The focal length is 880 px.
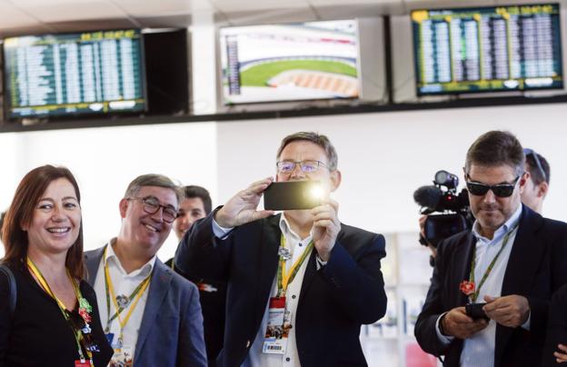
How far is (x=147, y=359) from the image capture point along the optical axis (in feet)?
10.9

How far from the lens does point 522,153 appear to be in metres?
2.99

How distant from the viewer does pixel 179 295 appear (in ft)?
11.6

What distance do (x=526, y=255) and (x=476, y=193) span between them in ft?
0.85

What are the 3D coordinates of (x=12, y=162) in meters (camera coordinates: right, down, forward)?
(-2.23, -0.18, 7.27)

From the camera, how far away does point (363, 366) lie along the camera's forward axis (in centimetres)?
289

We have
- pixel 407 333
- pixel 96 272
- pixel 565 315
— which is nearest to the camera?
pixel 565 315

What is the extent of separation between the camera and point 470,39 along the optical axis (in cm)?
636

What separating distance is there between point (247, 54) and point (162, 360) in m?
3.68

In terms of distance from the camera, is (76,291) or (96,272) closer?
(76,291)

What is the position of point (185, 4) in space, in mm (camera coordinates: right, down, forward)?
(-728, -1330, 6578)

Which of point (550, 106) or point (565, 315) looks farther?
point (550, 106)

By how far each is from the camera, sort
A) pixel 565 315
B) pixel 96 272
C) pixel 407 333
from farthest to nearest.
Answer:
1. pixel 407 333
2. pixel 96 272
3. pixel 565 315

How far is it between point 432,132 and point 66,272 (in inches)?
171

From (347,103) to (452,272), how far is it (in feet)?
12.5

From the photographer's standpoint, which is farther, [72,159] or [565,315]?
[72,159]

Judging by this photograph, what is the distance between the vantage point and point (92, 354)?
2766 mm

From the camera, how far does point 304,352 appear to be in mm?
2801

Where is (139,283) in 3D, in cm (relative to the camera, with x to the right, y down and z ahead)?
(-58, 41, 357)

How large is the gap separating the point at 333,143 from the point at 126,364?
3.83 meters

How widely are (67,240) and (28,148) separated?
4.61 meters

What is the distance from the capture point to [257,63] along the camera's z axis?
6641 millimetres

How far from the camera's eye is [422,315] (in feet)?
10.7
